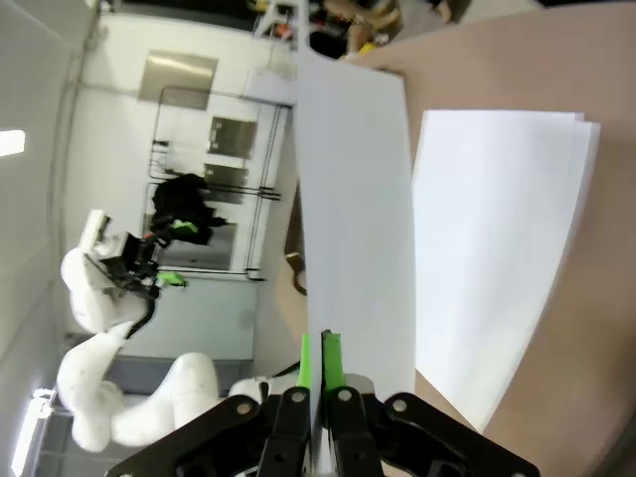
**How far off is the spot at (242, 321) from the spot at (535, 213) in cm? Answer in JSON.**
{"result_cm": 477.7}

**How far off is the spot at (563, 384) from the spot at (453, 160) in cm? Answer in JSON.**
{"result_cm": 25.4}

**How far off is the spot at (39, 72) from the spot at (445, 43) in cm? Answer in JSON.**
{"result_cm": 358.5}

